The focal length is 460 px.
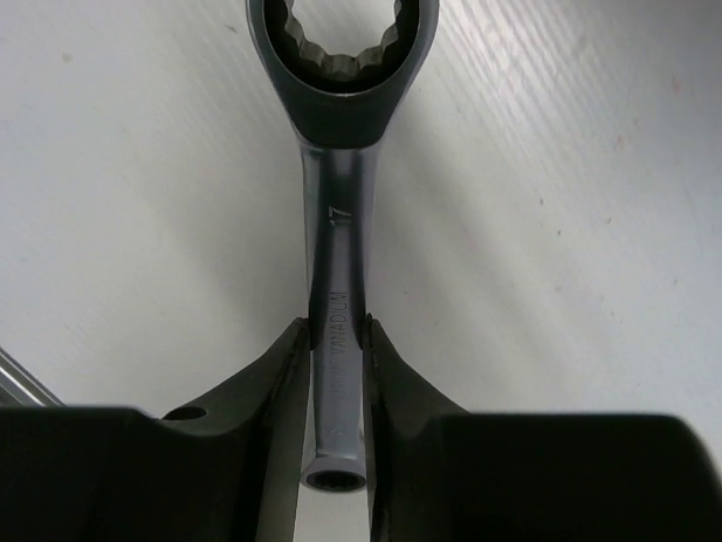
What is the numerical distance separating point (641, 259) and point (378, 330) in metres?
0.108

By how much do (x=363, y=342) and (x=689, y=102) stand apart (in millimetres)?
128

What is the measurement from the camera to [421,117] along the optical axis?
15.5 cm

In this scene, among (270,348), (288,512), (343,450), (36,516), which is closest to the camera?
(36,516)

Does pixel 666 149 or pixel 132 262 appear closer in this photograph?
pixel 666 149

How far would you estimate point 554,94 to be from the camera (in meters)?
0.148

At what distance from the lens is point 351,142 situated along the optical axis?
0.102 metres

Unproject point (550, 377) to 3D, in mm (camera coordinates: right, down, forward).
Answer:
(82, 46, 197)

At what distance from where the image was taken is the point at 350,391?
14.3 cm

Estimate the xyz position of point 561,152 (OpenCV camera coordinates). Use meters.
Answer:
(0.068, -0.040, 0.156)

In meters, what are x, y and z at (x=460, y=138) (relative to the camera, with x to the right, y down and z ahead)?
(0.034, -0.045, 0.157)

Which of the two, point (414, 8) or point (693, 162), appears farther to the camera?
point (693, 162)

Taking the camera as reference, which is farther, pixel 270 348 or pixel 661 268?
pixel 661 268

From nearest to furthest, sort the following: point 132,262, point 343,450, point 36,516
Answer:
point 36,516
point 343,450
point 132,262

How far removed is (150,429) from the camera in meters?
0.034

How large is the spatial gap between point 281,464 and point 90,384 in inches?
7.69

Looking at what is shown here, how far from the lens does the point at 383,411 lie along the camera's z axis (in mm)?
77

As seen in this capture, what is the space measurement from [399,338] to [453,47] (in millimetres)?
112

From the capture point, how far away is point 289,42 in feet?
0.294

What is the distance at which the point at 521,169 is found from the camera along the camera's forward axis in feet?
0.523

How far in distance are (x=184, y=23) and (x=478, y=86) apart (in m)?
0.098

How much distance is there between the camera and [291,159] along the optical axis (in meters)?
0.166

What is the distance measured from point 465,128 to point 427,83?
1.9 centimetres
